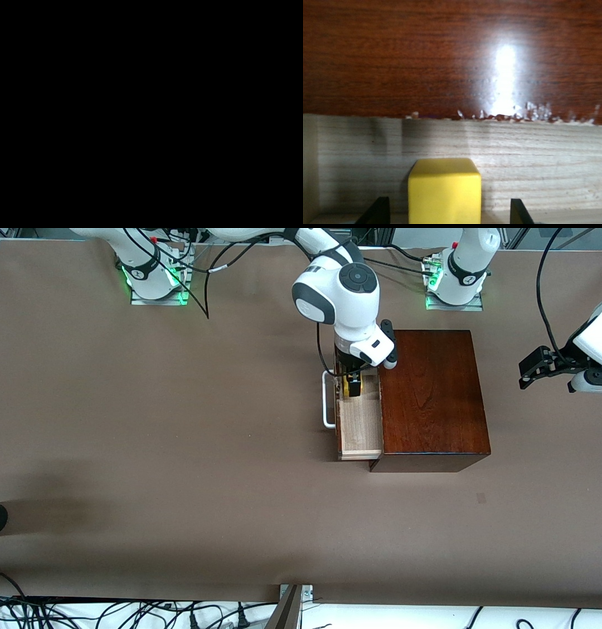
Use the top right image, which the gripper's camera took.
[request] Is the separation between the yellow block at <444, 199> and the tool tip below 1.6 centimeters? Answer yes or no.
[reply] no
